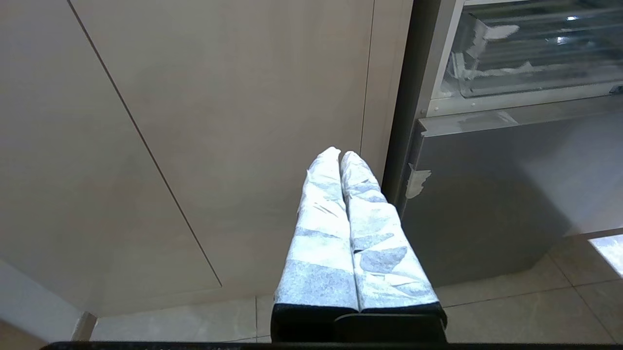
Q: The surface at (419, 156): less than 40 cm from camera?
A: no
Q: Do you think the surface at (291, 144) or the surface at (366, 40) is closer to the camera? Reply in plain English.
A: Should be the surface at (366, 40).
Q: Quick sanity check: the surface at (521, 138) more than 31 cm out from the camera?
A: yes
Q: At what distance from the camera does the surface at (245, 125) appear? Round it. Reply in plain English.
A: Somewhere near 67 cm.
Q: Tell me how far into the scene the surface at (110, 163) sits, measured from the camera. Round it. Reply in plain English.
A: The surface at (110, 163) sits about 69 cm away.
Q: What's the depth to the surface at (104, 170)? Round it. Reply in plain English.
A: Its depth is about 71 cm.
